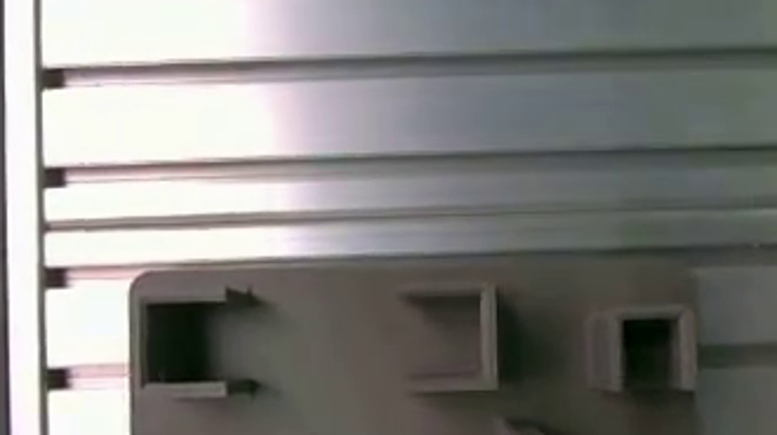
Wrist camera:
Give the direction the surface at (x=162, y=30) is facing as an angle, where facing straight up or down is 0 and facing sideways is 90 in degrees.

0°

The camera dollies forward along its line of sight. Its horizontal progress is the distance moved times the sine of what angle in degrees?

8°

